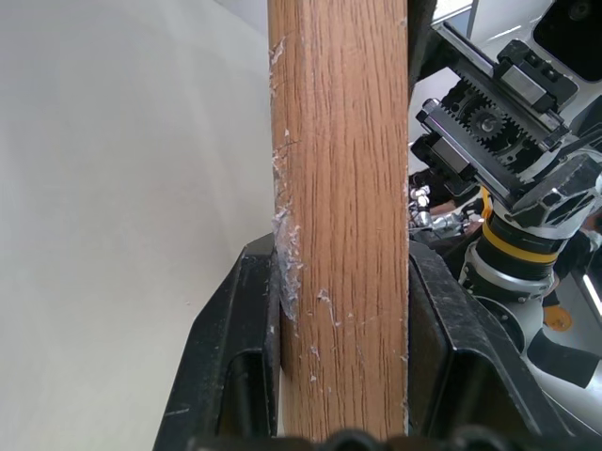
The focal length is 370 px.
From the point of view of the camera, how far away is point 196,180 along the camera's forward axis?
0.246m

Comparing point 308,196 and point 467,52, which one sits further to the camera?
point 467,52

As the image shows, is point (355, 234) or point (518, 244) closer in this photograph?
point (355, 234)

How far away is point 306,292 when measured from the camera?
0.230ft

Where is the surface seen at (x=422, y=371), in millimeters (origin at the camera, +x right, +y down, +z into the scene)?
(21, 25, 64)

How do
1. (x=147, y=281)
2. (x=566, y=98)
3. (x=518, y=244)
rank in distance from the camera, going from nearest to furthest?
(x=566, y=98), (x=147, y=281), (x=518, y=244)

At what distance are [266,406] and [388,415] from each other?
0.079 ft

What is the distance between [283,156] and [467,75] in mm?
108

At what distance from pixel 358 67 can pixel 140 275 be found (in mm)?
150

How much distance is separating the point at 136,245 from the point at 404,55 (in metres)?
0.157

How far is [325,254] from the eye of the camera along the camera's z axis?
69 mm

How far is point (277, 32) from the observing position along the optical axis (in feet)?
0.257

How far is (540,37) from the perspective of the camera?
0.489 feet

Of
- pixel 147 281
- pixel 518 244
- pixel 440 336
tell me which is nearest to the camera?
pixel 440 336

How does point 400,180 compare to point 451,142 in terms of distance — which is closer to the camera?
point 400,180

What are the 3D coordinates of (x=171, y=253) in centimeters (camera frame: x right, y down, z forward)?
(-7.1, 1.5, 20.4)

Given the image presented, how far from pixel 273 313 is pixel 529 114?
0.133 meters

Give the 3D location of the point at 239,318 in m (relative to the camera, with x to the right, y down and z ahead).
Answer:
(-0.011, 0.016, 0.064)

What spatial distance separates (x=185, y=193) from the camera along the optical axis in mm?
232

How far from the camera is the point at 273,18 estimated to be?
8.1cm

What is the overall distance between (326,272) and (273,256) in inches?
0.65

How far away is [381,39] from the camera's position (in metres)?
0.073

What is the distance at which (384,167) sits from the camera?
0.232 ft
